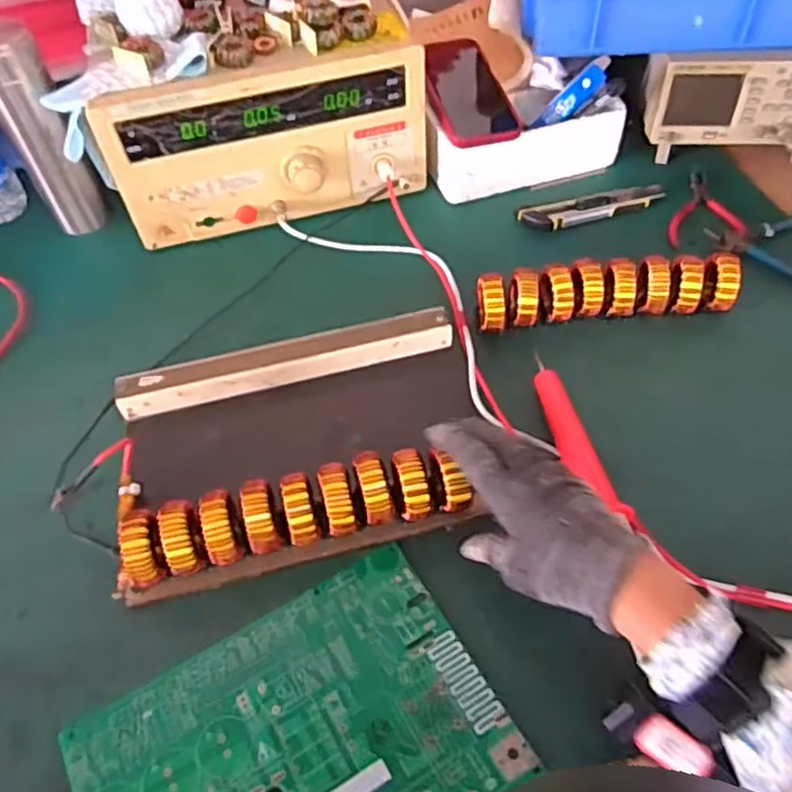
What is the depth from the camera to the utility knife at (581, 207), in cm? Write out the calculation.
Opposite edges: (520, 222), (665, 195)
Real size across the line of sight ≈ 16.2 cm
Size in pixels = √((665 − 520)² + (222 − 195)²) = 147 px
Focal length ≈ 670 px
Depth = focal length × real size ÷ size in pixels = 670 × 16.2 ÷ 147 = 73.8 cm
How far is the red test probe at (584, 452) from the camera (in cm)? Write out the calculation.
Opposite edges: (536, 355), (629, 524)
Real size across the line of sight ≈ 15.6 cm
Size in pixels = √((629 − 536)² + (524 − 355)²) = 193 px
Depth = focal length × real size ÷ size in pixels = 670 × 15.6 ÷ 193 = 54.2 cm
